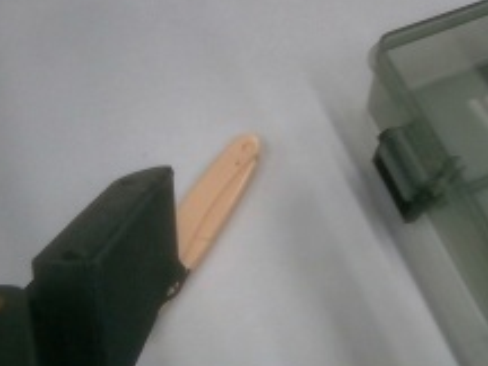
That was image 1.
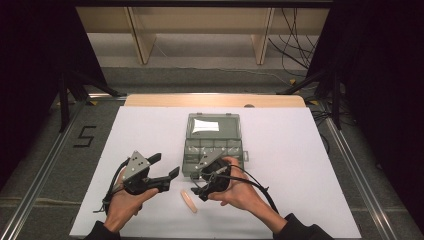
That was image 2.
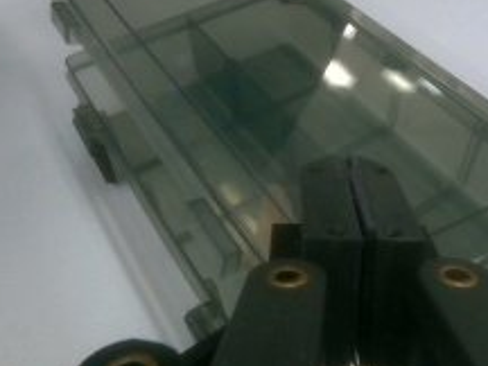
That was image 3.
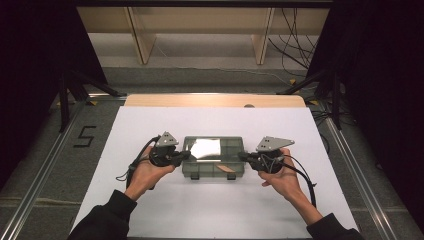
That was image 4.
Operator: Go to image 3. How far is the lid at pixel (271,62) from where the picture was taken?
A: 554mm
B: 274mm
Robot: B
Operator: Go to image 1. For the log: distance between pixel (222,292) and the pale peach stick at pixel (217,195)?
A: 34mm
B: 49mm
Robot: A
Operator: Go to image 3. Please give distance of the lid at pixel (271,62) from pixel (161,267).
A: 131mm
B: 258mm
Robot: A
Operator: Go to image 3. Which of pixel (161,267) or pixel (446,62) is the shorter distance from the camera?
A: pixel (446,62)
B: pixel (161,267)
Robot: B
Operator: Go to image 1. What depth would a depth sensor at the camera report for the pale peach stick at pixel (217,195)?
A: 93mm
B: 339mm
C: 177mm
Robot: C
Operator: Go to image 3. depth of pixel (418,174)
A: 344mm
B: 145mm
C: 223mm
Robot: C
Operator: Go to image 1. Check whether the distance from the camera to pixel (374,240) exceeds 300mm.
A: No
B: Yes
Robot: A
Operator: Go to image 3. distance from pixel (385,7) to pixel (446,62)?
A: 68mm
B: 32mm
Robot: A
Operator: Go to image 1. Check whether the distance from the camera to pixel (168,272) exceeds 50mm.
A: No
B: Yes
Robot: B
